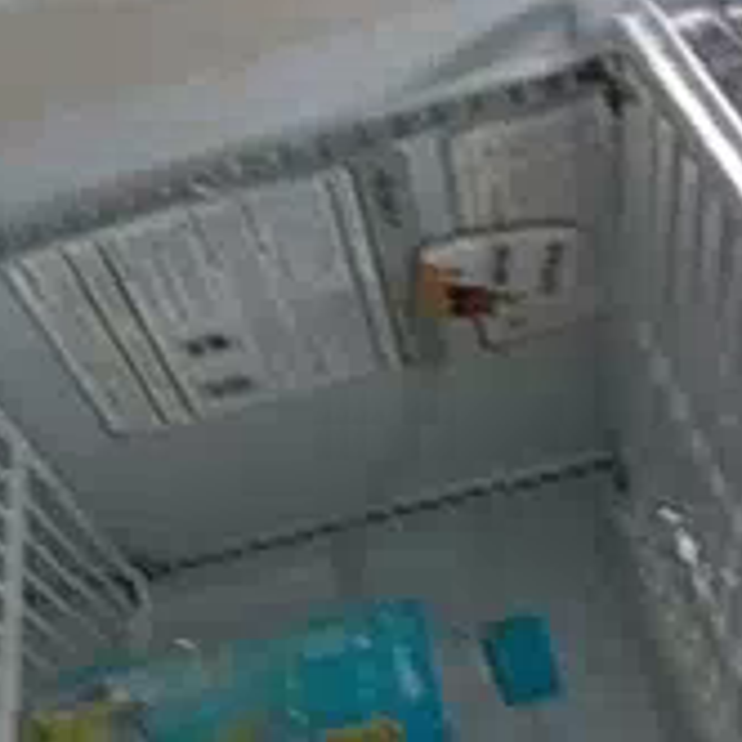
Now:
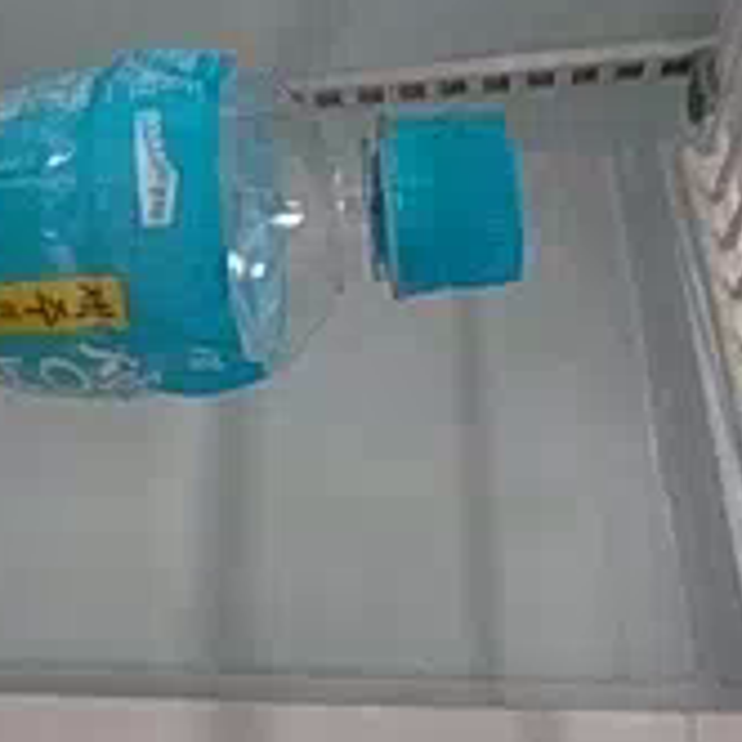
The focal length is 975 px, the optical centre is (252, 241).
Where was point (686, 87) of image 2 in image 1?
[611, 477]
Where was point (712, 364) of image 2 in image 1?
[667, 644]
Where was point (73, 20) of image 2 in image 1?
[250, 497]
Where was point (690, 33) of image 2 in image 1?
[604, 446]
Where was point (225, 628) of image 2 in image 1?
out of view
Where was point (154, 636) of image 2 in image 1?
out of view
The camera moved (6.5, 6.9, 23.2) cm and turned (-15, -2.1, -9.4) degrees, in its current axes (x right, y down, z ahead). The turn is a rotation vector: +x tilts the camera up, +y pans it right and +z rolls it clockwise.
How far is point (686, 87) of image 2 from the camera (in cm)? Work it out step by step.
Same point in image 1: (611, 477)
Lens distortion: small
Corrected for the turn = (611, 477) rotated by (15, 2.1, 9.4) degrees = (617, 276)
Disparity in y = 276 - 87 = 189 px
Pixels from centre = 276 - 241 = 35 px
Depth = (focal length * move down - pixels from centre * move ahead) / disparity = (975 * 6.9 - 35 * 23.2) / 189 = (6727.5 - 812) / 189 = 5915.5 / 189 = 31.3 cm
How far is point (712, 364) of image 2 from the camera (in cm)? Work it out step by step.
Same point in image 1: (667, 644)
Lens distortion: small
Corrected for the turn = (667, 644) rotated by (15, 2.1, 9.4) degrees = (629, 433)
Disparity in x = 629 - 712 = -83 px
Pixels from centre = 629 - 252 = 377 px
Depth = (focal length * move right - pixels from centre * move ahead) / disparity = (975 * 6.5 - 377 * 23.2) / (-83) = (6337.5 - 8746.4) / (-83) = -2408.9 / (-83) = 29.0 cm
